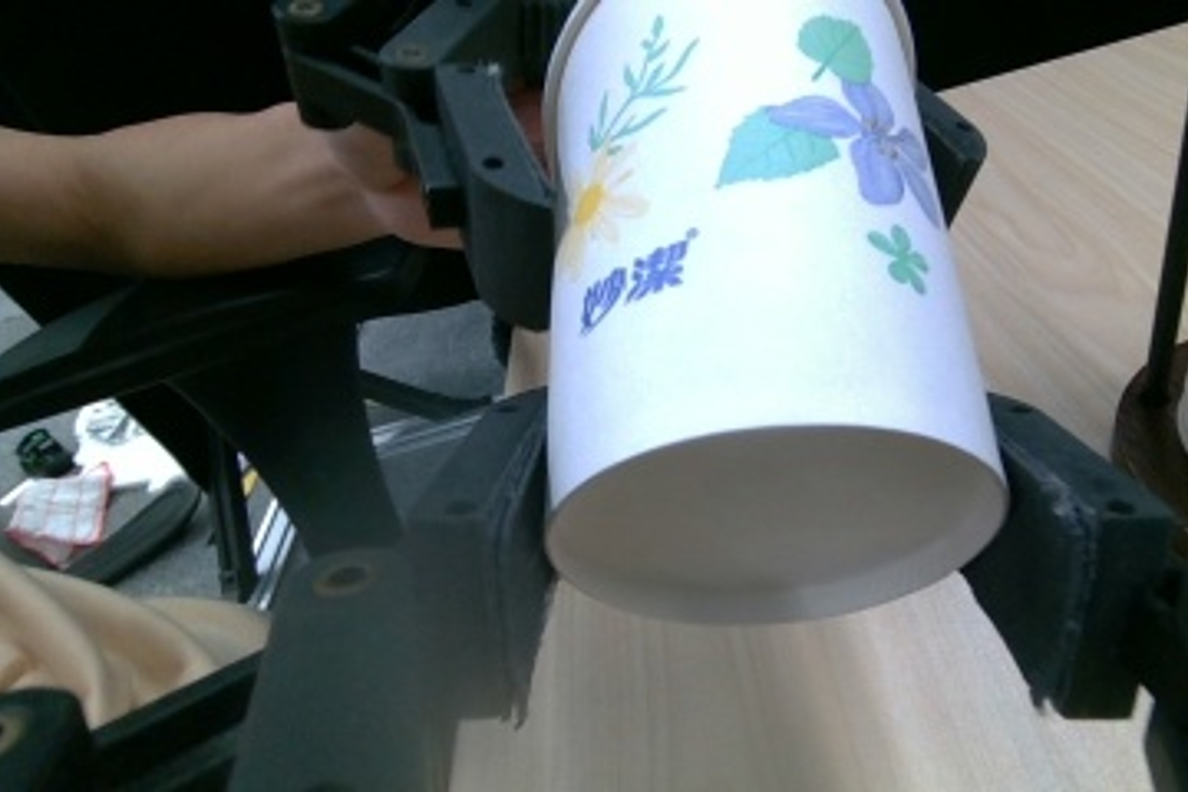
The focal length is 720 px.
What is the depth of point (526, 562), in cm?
7.1
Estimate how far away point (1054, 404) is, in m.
0.242
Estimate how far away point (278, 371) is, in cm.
37.9
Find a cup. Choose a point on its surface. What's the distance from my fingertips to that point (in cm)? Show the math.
Where the fingertips would meet: at (751, 437), depth ≈ 11.2 cm
Cup: at (780, 486), depth ≈ 6.5 cm
Forward = object depth - fingertip depth = 6.5 - 11.2 = -4.7 cm
Right of the fingertips ≈ -0.1 cm
Down from the fingertips ≈ 0.2 cm
Straight-line distance = √(forward² + right² + down²) = √((-4.7)² + (-0.1)² + 0.2²) = 4.7 cm
